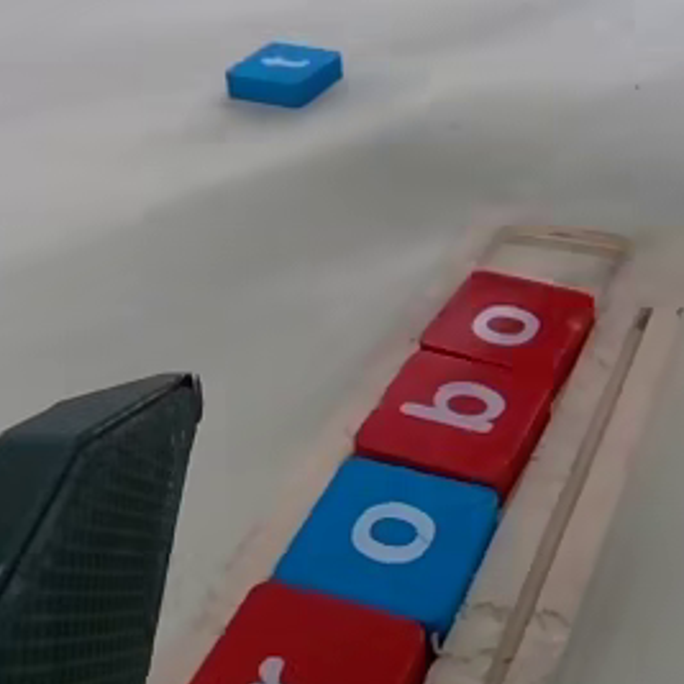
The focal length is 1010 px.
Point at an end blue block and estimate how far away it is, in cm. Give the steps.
Position in the image: (285, 73)
Opposite edges: (232, 66), (333, 82)
Span in pixels = sqrt((333 - 232)^2 + (82 - 66)^2) = 102 px
Actual span ≈ 3.7 cm
Depth = focal length * actual span / span in pixels = 1010 * 3.7 / 102 = 36.6 cm
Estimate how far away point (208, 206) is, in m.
0.300
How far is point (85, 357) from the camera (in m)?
0.241
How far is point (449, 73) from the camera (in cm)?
37.2
